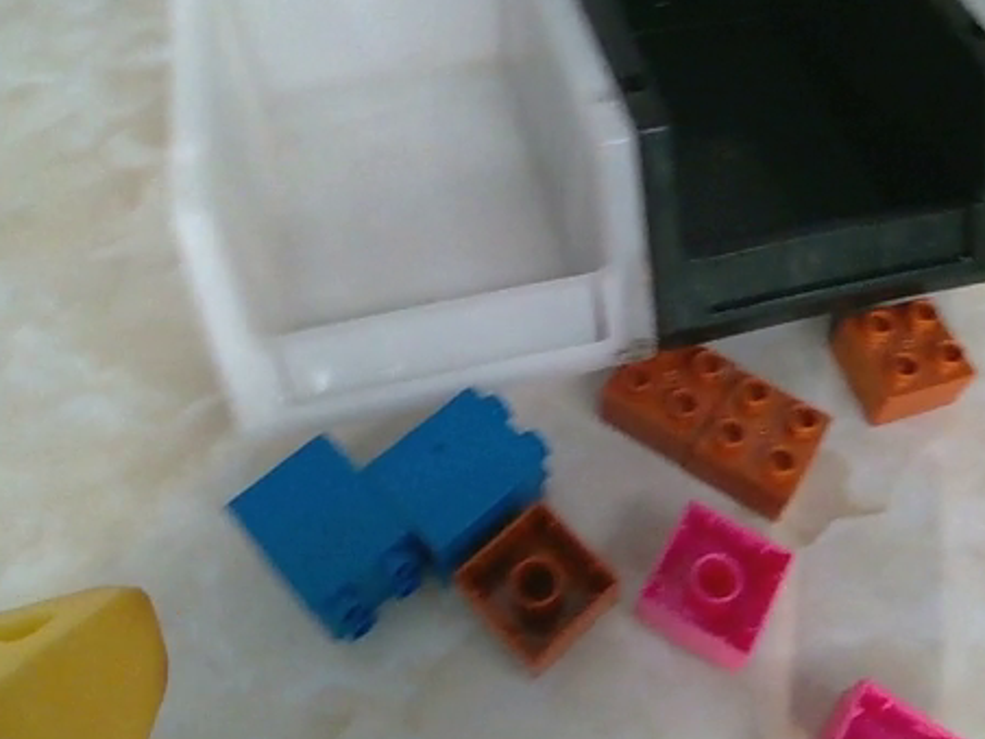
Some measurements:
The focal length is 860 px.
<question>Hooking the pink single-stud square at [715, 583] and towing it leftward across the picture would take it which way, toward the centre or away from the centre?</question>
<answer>toward the centre</answer>
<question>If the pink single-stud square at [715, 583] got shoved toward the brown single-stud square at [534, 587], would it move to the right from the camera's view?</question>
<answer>no</answer>
